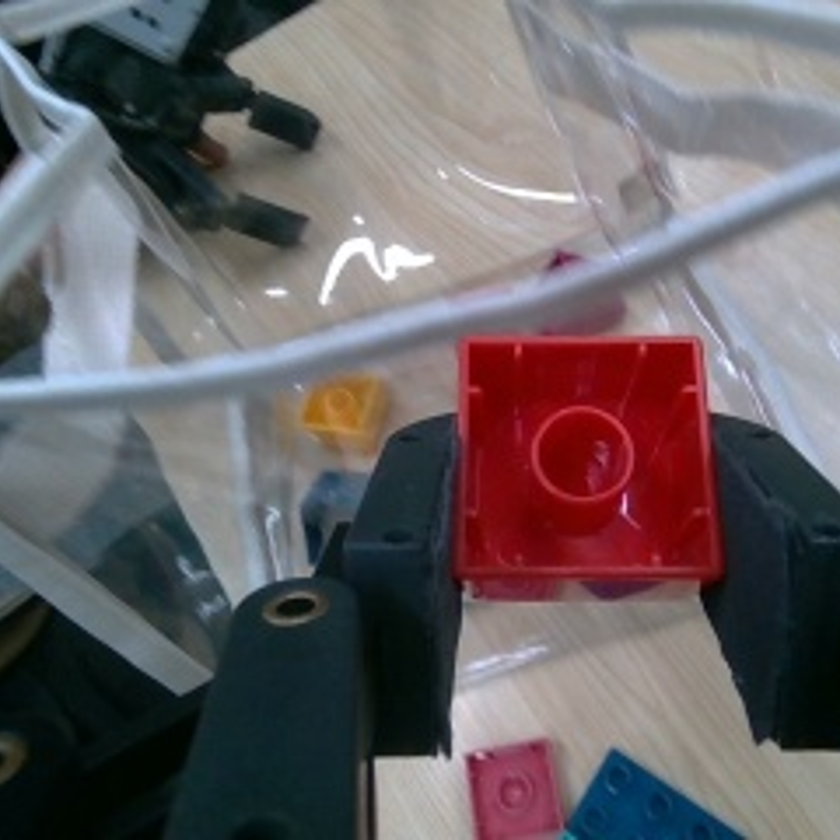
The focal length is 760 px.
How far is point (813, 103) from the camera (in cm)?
19.2
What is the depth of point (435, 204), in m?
0.430
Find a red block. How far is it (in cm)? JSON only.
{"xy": [582, 519], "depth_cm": 9.5}
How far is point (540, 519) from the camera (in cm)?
9.9
